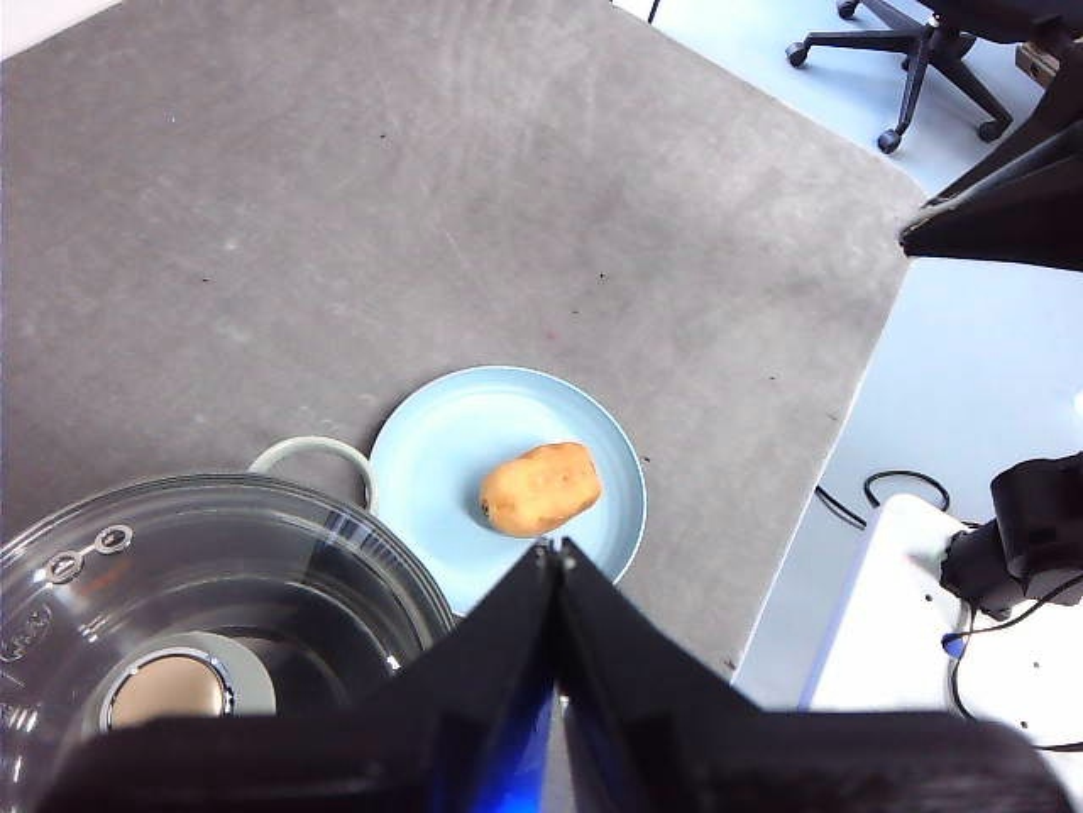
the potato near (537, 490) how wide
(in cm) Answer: 5.8 cm
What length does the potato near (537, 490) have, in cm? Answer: 8.8 cm
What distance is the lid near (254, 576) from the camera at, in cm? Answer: 39.8 cm
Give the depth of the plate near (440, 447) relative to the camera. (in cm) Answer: 57.1 cm
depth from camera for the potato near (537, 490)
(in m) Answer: 0.526 m
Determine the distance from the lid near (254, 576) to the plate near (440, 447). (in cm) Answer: 19.5 cm
